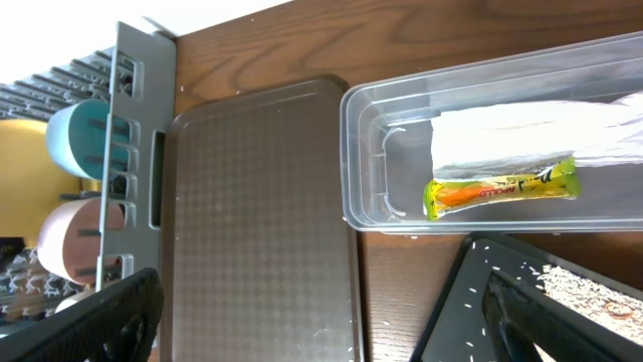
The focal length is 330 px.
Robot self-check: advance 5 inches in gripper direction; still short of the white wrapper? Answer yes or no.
Yes
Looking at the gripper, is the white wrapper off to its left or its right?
Right
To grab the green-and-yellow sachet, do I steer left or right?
Right
